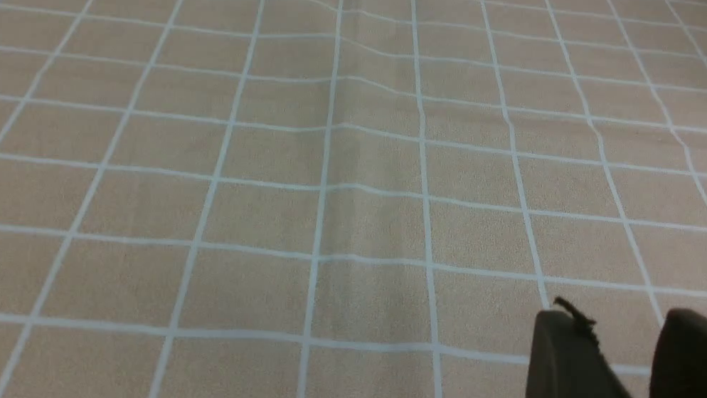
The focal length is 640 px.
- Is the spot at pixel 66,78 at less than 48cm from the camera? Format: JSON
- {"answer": true}
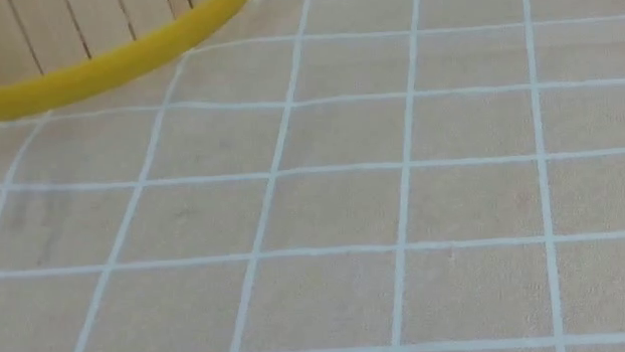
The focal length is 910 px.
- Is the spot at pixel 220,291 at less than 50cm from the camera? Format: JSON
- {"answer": true}
